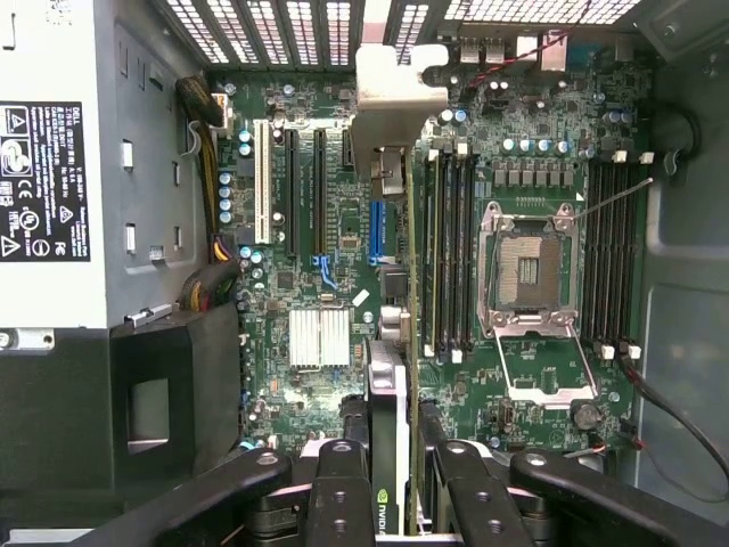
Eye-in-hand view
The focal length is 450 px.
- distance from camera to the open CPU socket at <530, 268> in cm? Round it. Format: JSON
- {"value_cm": 34}
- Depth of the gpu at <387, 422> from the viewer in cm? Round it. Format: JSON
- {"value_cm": 13}
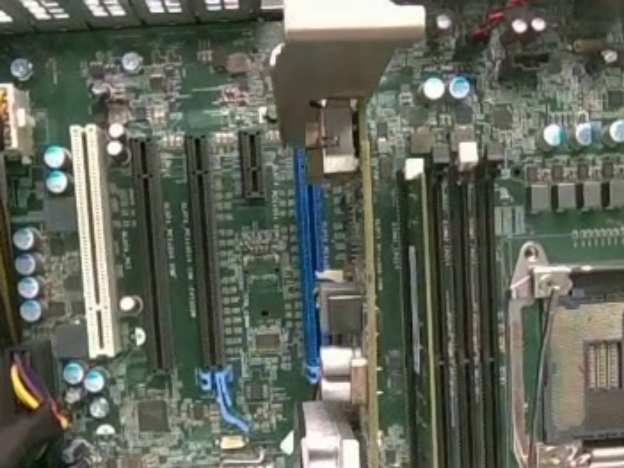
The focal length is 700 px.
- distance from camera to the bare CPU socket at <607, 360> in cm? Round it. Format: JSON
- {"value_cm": 28}
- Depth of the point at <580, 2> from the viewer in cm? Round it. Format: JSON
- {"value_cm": 28}
